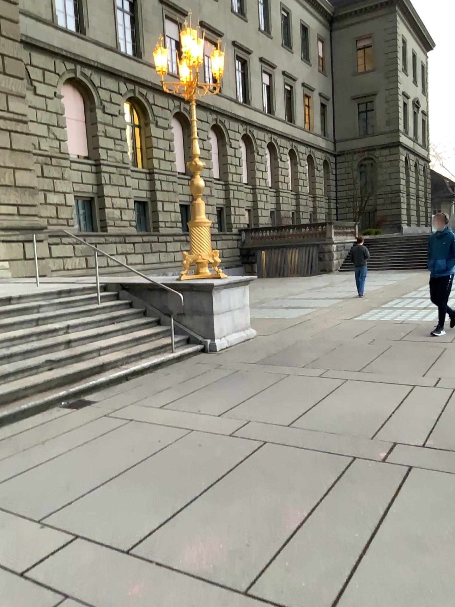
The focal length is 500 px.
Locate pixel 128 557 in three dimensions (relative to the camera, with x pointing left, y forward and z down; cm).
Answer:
(52, 266, 138)

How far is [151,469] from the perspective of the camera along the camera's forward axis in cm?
374

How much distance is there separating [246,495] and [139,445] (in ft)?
4.20

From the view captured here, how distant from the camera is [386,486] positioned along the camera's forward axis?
3.26 metres

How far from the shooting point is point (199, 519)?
3000 mm

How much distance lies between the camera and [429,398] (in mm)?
4898

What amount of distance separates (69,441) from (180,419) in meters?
1.02

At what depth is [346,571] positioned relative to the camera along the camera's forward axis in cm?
245

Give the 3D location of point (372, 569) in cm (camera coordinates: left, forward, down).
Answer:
(-71, 245, 133)

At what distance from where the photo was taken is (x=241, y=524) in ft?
9.59

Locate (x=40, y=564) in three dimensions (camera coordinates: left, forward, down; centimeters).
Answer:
(98, 266, 141)

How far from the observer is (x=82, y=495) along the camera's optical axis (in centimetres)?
338

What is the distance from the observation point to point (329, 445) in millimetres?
3982

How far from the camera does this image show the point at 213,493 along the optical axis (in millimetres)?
3314
